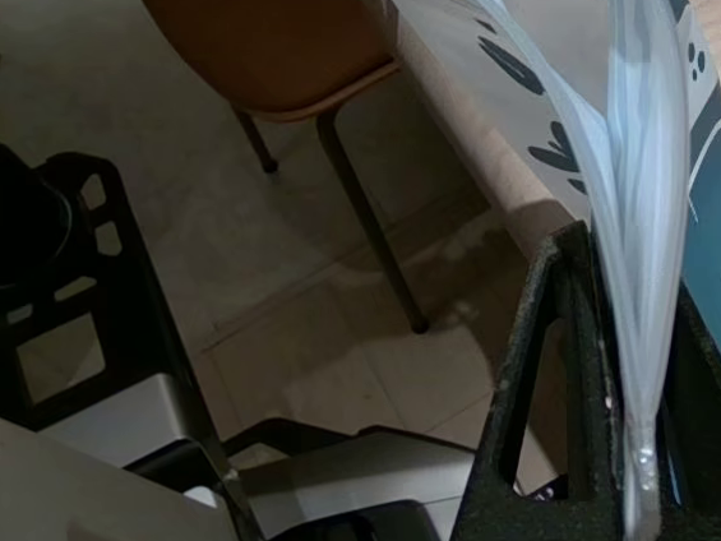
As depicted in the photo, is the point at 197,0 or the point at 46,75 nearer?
the point at 197,0

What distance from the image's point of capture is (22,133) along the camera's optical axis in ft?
5.686

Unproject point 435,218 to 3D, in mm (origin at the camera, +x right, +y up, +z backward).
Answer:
(126, 82, -1308)

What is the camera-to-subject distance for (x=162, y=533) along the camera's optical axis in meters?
0.441

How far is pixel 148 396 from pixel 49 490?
0.220 meters

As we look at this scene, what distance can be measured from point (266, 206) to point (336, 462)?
0.643m

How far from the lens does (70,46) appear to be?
1.802m

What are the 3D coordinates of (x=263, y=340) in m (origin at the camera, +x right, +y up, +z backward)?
(-0.138, -0.107, -1.319)

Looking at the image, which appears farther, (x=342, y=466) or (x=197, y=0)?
(x=197, y=0)

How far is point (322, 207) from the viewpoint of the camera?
4.580 feet

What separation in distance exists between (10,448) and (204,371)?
993mm

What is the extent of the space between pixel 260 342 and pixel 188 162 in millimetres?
403

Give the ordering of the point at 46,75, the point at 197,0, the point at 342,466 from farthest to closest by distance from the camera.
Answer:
1. the point at 46,75
2. the point at 197,0
3. the point at 342,466

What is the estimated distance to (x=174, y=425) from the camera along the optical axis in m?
0.563

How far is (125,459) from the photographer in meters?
0.561

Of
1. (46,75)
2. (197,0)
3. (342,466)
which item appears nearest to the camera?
(342,466)

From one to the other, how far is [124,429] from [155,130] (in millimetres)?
1117

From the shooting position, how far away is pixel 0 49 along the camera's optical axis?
1.873m

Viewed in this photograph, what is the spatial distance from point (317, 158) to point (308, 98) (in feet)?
2.007

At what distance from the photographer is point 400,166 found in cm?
137.8

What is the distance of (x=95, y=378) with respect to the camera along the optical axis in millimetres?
604

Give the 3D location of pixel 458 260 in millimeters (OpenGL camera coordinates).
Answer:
(156, 15, -1256)
